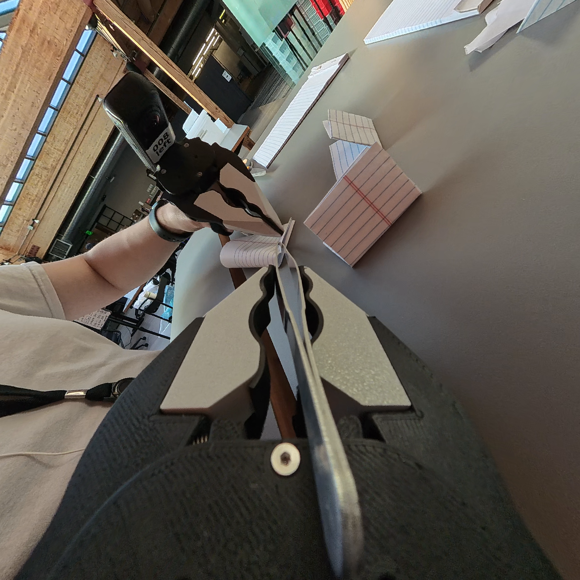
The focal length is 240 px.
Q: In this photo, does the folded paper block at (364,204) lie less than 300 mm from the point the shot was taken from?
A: Yep
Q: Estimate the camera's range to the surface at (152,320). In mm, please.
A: That's 3858 mm.
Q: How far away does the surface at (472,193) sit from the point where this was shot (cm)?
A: 13.4 cm, roughly.
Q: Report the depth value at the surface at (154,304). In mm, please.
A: It's roughly 2443 mm from the lens.
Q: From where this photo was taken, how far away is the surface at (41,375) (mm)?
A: About 234 mm from the camera.
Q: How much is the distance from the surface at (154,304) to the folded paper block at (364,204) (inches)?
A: Close to 105.9 in.
